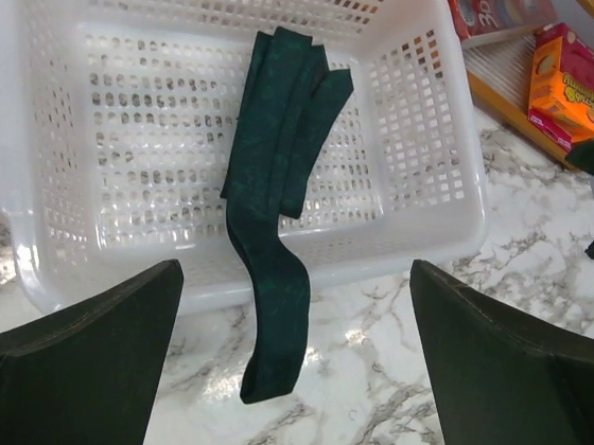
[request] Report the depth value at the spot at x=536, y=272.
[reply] The camera is 0.551 metres from the spot at x=536, y=272.
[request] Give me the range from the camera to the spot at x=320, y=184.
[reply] About 0.406 metres from the camera.
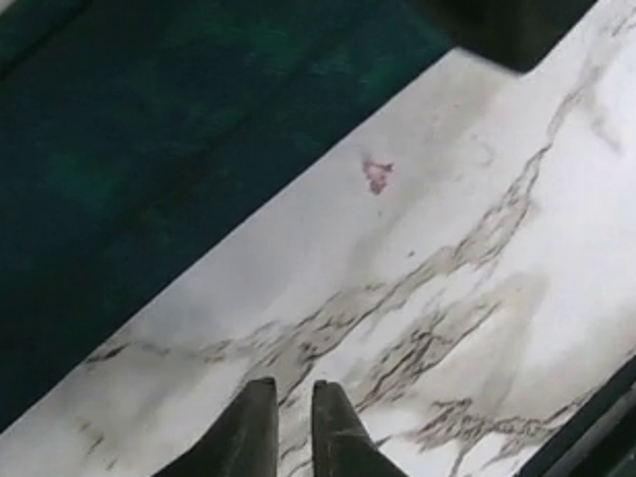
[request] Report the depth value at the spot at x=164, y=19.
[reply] The camera is 0.137 metres from the spot at x=164, y=19.
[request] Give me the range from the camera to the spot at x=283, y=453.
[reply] About 0.188 metres from the camera.
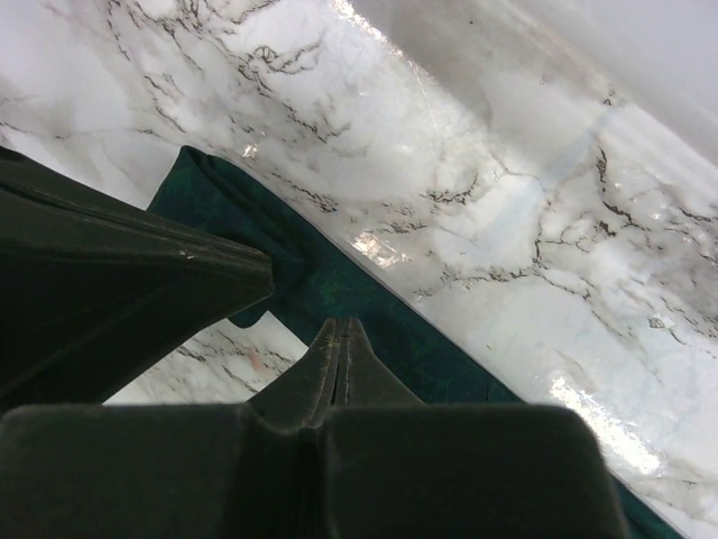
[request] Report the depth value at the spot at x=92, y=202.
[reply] The camera is 0.114 metres from the spot at x=92, y=202.
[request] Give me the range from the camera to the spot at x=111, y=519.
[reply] About 0.029 metres from the camera.
